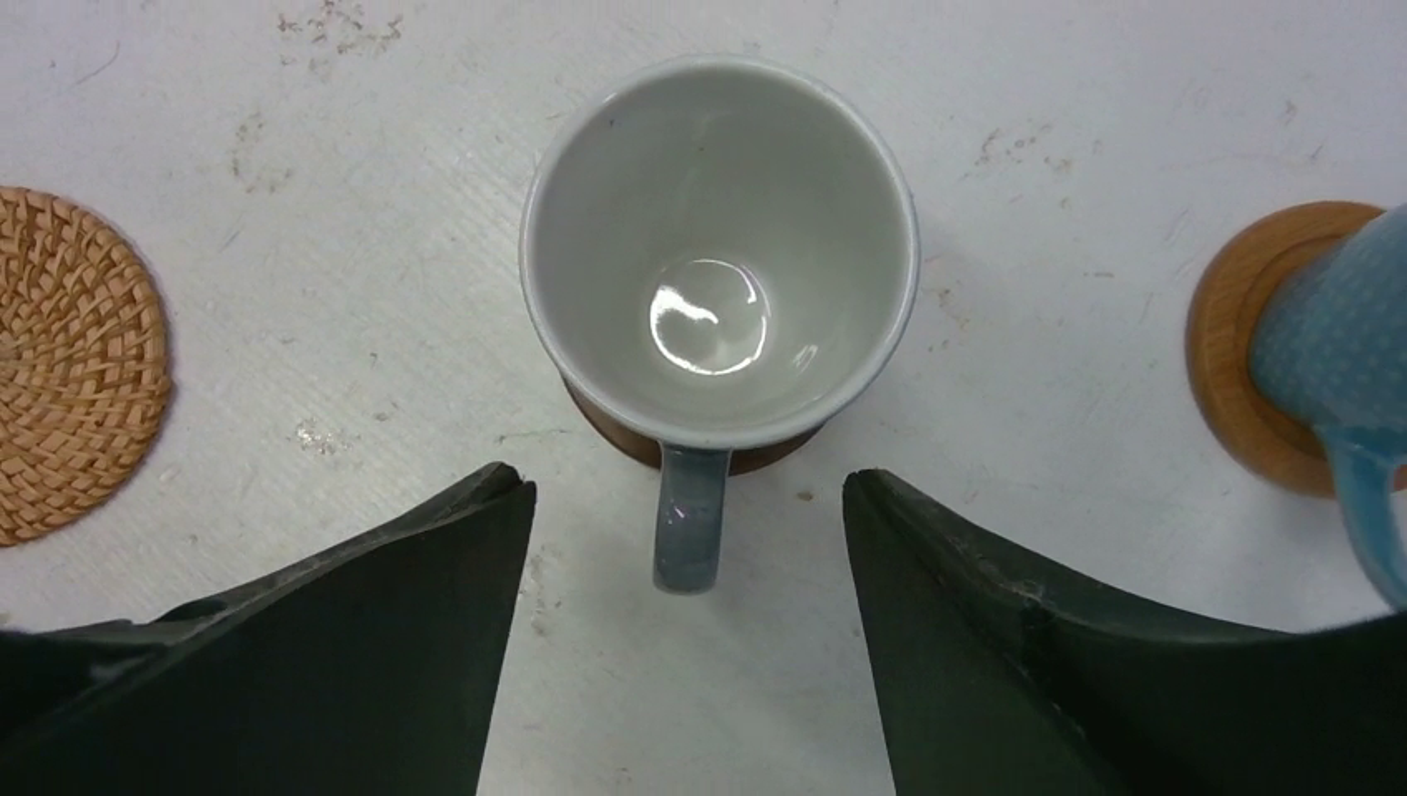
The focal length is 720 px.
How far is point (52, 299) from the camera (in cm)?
20.8
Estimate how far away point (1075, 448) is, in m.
0.217
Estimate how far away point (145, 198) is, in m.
0.216
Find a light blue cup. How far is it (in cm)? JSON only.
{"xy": [1331, 330], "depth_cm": 17.8}
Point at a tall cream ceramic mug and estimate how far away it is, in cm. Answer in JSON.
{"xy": [701, 294], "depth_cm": 20.9}
